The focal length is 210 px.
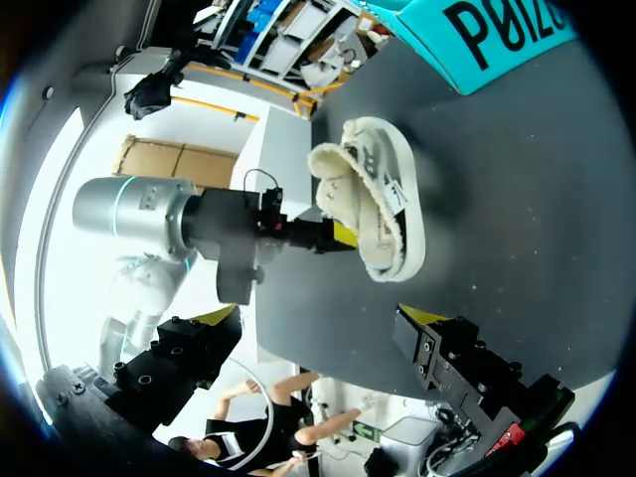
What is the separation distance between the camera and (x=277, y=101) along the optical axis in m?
1.904

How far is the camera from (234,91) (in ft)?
5.349

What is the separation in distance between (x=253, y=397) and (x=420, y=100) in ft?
6.506

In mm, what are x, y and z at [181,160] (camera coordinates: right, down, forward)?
(-1103, -607, 1356)

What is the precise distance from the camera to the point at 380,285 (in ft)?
0.953

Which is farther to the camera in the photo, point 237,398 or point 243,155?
point 237,398

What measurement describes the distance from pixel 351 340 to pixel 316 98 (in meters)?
2.504

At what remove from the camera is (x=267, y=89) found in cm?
187.0

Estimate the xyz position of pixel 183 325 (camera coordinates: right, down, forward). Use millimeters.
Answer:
(-55, 37, 68)

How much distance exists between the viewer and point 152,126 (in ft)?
4.170

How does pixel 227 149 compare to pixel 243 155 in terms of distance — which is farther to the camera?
pixel 227 149

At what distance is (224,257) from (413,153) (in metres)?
0.278

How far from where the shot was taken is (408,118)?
27.7cm

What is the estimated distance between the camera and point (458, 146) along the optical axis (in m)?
0.207

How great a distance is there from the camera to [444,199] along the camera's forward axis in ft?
0.732

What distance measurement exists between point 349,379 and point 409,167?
349mm

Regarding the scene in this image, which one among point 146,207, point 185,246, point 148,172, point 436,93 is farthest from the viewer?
point 148,172

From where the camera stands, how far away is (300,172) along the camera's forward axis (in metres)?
0.498

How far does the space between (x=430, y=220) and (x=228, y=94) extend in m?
2.256

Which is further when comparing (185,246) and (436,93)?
(436,93)

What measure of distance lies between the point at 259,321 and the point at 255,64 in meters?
2.555

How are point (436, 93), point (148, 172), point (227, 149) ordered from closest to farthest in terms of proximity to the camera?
point (436, 93) → point (148, 172) → point (227, 149)

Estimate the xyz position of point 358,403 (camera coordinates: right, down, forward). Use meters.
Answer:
(0.251, 1.066, 1.005)
